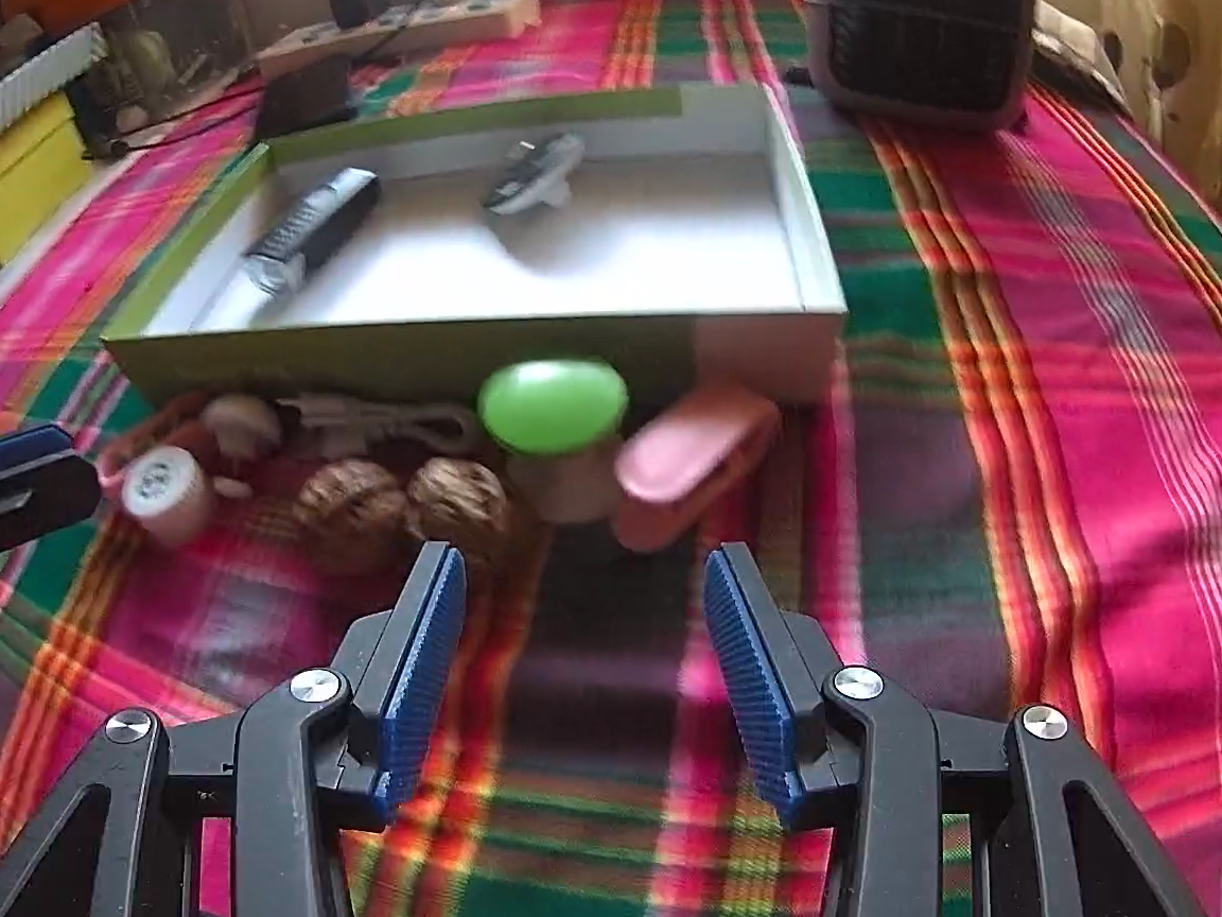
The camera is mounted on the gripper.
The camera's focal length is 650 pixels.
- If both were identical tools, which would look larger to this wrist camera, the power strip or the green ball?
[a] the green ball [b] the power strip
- a
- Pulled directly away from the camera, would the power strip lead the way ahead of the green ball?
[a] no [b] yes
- b
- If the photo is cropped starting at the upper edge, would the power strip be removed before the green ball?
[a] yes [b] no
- a
